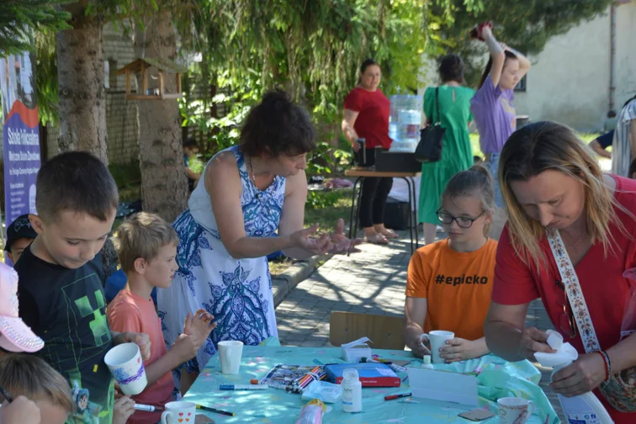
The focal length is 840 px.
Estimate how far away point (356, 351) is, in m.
3.870
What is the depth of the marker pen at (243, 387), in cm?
350.8
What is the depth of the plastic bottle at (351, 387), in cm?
319.5
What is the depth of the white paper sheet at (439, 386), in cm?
332.0
